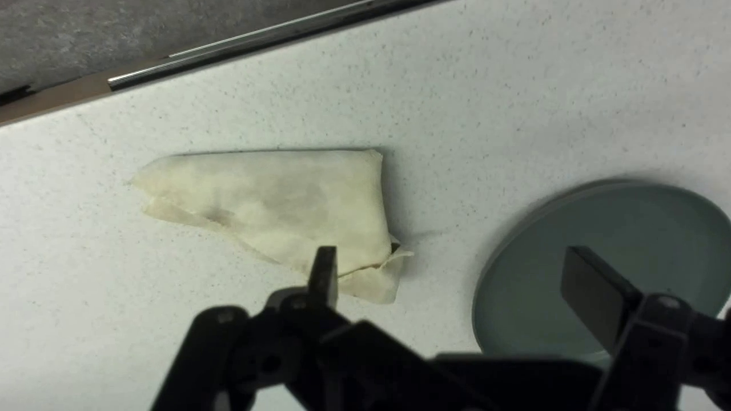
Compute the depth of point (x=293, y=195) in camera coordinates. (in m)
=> From the lens, point (x=293, y=195) is about 0.341 m away.
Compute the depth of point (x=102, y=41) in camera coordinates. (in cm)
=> The z-distance from the camera to point (x=102, y=41) is 111.7 cm.
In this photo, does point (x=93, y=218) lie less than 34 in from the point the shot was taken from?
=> Yes
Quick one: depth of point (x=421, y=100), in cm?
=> Point (x=421, y=100) has a depth from the camera of 32.6 cm.
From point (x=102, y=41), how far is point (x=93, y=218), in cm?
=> The actual distance between point (x=102, y=41) and point (x=93, y=218) is close to 98.9 cm.
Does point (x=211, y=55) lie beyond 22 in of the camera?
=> No
